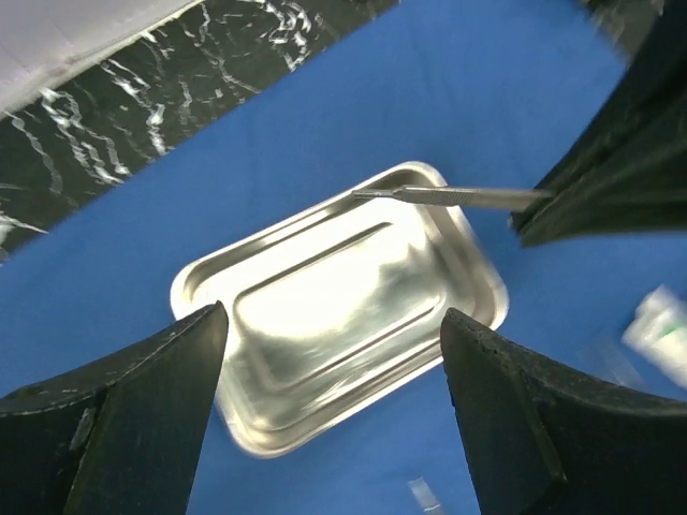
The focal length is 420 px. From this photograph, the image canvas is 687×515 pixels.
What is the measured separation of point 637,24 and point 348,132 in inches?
14.39

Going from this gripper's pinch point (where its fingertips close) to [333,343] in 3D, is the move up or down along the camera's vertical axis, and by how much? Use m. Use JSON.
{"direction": "down", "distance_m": 0.054}

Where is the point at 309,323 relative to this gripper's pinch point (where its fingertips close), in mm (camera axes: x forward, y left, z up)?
(218, 21, -36)

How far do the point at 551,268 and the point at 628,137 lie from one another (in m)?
0.264

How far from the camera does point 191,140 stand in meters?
0.378

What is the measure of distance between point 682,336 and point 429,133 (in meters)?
0.316

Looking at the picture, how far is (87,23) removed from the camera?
370 millimetres

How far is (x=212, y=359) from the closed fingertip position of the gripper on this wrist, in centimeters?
4.3

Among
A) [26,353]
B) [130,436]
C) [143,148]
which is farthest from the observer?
[143,148]

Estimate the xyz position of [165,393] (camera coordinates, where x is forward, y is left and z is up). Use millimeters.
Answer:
(97, 39, -31)

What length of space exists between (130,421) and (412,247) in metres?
0.333

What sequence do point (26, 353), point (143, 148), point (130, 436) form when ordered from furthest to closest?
point (143, 148), point (26, 353), point (130, 436)

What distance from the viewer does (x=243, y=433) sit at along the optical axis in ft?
1.018

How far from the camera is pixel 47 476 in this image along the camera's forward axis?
0.199 ft

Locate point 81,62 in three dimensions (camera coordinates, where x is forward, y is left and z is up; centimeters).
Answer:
(38.2, 23.4, 18.2)

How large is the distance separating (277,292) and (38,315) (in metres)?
0.194

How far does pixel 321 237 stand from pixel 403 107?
0.508 feet

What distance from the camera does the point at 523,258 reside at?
0.402m

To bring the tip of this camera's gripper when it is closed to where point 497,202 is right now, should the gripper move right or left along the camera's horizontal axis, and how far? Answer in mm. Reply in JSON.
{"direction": "right", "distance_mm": 75}

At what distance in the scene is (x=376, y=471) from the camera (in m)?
0.352

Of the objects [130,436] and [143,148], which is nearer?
[130,436]

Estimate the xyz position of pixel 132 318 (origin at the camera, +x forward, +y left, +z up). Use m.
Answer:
(0.347, 0.169, -0.048)

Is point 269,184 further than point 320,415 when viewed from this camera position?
Yes

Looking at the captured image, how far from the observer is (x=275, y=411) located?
352 millimetres

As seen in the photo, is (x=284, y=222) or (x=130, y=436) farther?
(x=284, y=222)

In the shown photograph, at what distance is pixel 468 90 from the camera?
0.425 metres

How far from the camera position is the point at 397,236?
0.392 m
